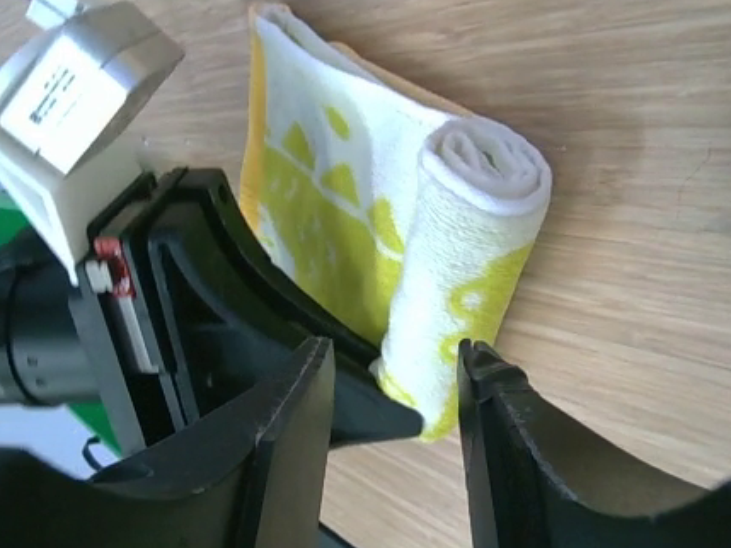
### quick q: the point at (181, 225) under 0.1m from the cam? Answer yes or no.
No

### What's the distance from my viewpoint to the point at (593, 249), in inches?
Roughly 7.9in

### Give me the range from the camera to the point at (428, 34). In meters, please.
Roughly 0.220m

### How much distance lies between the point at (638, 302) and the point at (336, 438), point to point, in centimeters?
Roughly 12.0cm

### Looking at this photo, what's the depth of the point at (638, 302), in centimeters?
Roughly 19.5cm

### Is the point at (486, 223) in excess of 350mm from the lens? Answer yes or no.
No

